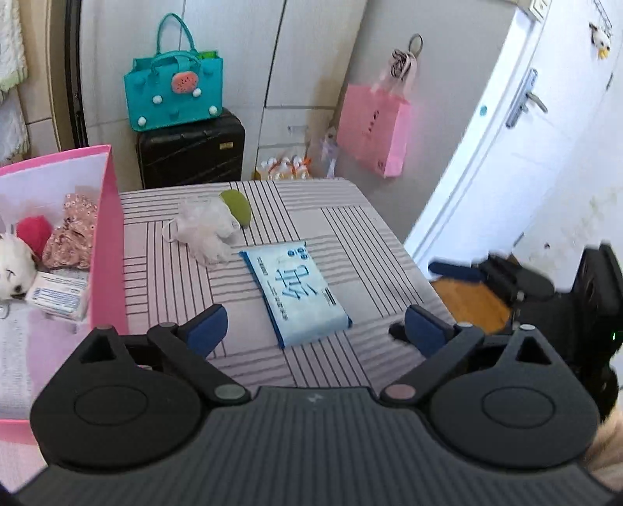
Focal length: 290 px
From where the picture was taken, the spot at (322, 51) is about 97.7 cm away.
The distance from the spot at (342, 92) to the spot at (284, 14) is 44.5 cm.
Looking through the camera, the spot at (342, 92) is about 114.9 cm away.
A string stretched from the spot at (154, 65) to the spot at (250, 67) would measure 38.7 cm.
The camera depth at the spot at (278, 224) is 39.5 cm.
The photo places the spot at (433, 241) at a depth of 104.0 cm.
